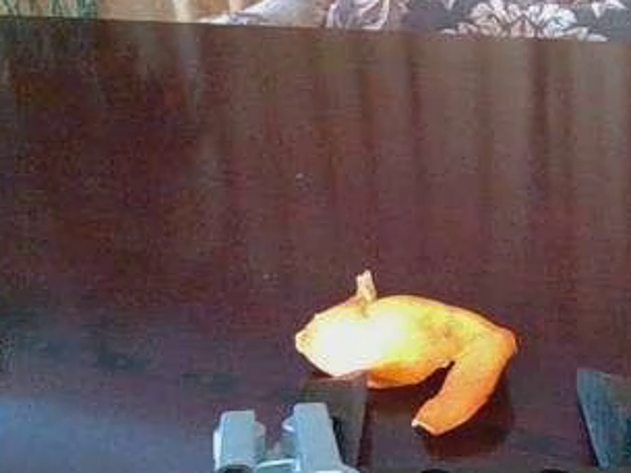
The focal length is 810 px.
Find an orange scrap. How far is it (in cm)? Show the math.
Location: (406, 341)
Opposite edges: (338, 304), (490, 396)
Apparent size = sqrt((490 - 338)^2 + (396 - 304)^2) = 178 px
True size: about 5.1 cm
Depth = focal length * true size / apparent size = 810 * 5.1 / 178 = 23.2 cm
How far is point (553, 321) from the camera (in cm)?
25.6
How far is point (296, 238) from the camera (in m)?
0.31
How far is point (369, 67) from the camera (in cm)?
49.3
